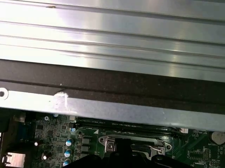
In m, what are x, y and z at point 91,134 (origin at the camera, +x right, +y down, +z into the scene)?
(-0.029, 0.069, 0.197)

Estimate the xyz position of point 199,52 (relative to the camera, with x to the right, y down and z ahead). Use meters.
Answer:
(0.142, -0.054, 0.224)

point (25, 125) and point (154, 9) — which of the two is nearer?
point (25, 125)

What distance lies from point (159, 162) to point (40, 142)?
6.45 inches

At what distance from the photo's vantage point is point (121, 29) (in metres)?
0.232

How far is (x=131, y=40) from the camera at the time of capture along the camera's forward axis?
0.752 feet

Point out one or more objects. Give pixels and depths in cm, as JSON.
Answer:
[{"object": "case wall", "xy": [112, 108], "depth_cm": 5.2}]

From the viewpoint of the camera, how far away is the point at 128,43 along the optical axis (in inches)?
9.00

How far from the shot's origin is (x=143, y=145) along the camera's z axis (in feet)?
0.630

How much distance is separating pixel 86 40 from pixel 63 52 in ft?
0.142

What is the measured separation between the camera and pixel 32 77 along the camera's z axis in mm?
52

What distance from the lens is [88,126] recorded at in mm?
197

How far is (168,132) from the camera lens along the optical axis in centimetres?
19.4

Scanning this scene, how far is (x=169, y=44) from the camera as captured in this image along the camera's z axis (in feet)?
0.745

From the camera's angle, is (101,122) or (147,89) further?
(101,122)

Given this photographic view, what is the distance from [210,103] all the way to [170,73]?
18.2 cm

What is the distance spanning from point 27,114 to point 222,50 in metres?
0.309

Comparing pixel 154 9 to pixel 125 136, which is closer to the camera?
pixel 125 136
